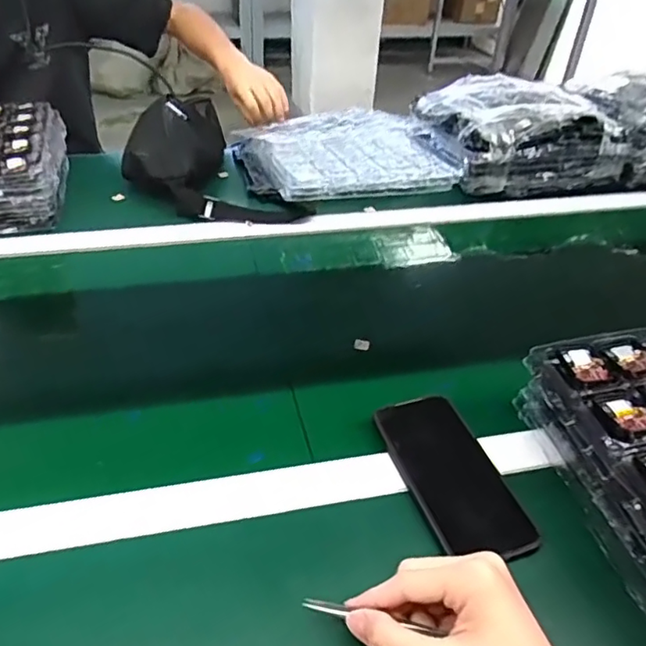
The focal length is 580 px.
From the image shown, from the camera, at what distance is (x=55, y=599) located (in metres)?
0.410

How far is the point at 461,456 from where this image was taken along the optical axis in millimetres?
490

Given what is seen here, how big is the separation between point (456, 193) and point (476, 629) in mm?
735

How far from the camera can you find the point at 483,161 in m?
0.913

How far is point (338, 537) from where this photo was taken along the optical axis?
1.492ft

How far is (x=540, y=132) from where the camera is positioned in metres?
0.914

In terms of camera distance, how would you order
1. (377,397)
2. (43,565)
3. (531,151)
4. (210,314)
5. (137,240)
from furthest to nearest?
(210,314) > (531,151) > (137,240) > (377,397) > (43,565)

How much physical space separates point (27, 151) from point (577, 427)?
75.2 centimetres

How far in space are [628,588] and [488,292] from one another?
0.726 m

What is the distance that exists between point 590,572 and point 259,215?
2.050ft

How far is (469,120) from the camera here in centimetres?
93.2

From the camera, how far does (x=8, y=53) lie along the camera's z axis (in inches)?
45.16

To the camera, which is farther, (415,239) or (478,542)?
(415,239)

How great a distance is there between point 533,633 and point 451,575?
0.055 metres

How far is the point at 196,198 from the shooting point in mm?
823

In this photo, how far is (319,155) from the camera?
934 millimetres

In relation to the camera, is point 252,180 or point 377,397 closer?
point 377,397

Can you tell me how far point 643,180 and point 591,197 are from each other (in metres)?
0.084

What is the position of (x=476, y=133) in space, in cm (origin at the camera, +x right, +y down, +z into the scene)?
(23.7, -29.4, 91.7)

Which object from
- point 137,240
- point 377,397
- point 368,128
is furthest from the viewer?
point 368,128

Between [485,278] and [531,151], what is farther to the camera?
[485,278]

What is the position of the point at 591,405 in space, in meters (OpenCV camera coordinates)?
(0.212, 0.065, 0.463)

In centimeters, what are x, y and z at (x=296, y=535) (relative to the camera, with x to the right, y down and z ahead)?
(-2.1, 17.0, 45.8)
